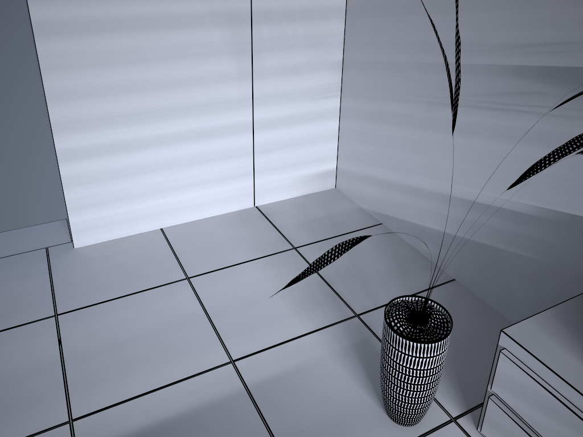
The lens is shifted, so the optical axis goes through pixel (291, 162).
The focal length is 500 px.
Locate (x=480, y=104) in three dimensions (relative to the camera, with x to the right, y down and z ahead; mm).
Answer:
(824, -251, 2184)

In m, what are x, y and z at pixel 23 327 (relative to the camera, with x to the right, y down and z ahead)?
(-1.16, 0.71, 2.17)

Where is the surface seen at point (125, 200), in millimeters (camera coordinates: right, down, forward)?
(-911, 205, 2754)

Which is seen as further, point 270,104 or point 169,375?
point 270,104

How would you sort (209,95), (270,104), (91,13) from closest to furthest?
(91,13)
(209,95)
(270,104)

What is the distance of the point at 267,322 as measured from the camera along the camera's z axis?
2219 mm

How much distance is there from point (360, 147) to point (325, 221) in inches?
19.7

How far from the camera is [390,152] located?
2820mm

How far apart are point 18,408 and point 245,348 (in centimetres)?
84

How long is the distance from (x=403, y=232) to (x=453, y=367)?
3.07 feet

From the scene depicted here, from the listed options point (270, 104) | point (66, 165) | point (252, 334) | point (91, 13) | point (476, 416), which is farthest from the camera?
point (270, 104)

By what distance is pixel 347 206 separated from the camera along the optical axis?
320 centimetres

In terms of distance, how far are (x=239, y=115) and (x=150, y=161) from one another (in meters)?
0.56

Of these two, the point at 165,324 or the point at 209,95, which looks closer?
the point at 165,324

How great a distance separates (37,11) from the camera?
2.23 m

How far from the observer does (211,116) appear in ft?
9.21

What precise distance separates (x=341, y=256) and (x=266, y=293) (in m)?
0.50

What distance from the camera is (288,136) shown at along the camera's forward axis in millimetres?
3101

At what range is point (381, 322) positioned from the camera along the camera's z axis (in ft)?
7.33

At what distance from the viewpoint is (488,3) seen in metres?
2.06

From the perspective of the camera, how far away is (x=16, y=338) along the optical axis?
2.11 metres

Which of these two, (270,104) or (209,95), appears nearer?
(209,95)

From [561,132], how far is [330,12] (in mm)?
1508
